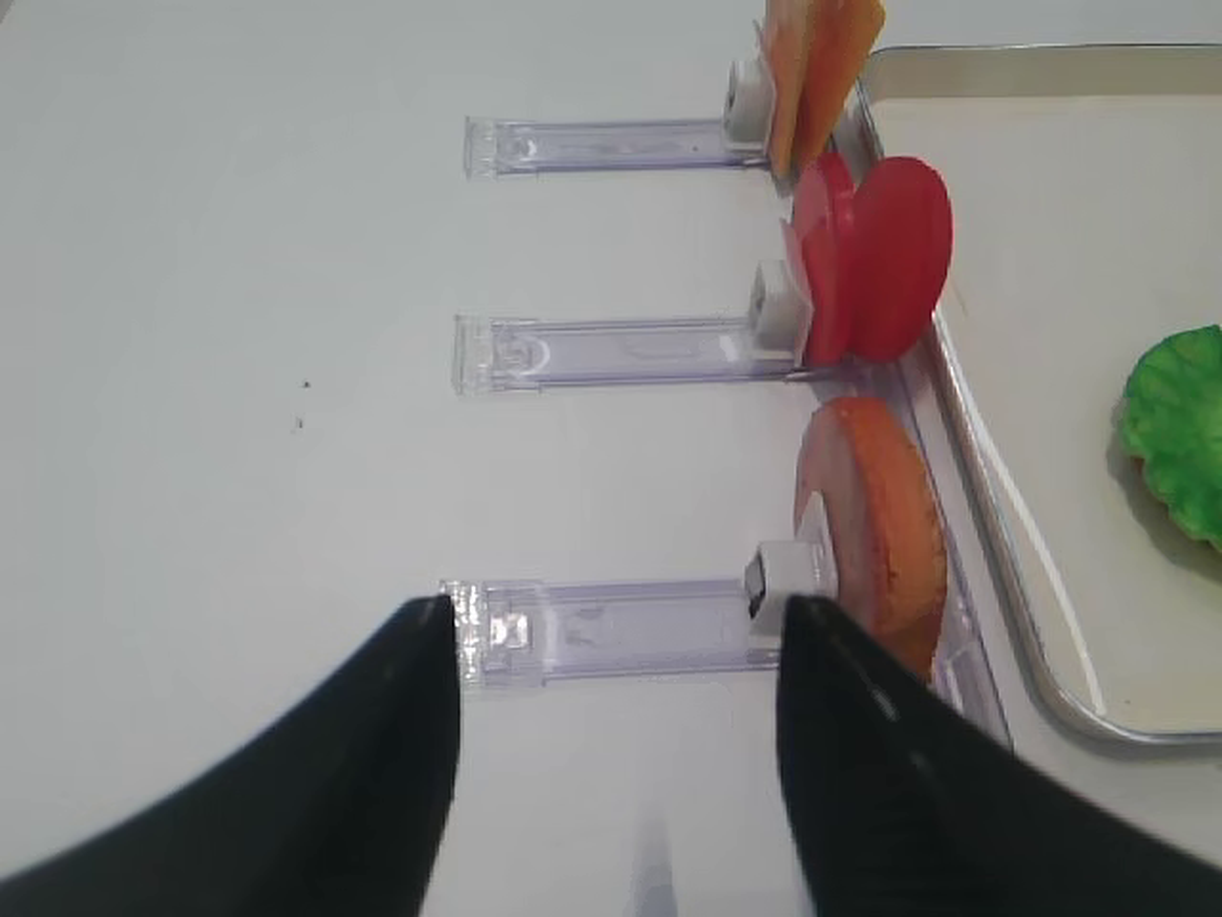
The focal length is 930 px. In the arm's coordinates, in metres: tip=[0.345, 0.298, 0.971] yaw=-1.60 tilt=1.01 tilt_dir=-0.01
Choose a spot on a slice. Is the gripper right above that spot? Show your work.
Slice: at (860, 457)
Going straight down, the gripper lands at: (634, 905)
Gap right in the image ≈ 0.065 m
Gap up in the image ≈ 0.094 m
Image right, in the arm's axes = (cos(yaw), sin(yaw)) = (cos(-1.60), sin(-1.60)) = (-0.029, -1.000)
Image up, in the arm's axes = (-sin(yaw), cos(yaw)) = (1.000, -0.029)
Move = gap right * image right + gap up * image up = 0.065 * (-0.029, -1.000) + 0.094 * (1.000, -0.029) = (0.092, -0.068) m
Target = tip + move = (0.345, 0.298) + (0.092, -0.068) = (0.437, 0.230) m
Length of the move = sqrt(0.092^2 + (-0.068)^2) = 0.114 m
Lined up (within 0.02 m)? 0.114 >= 0.02, so no
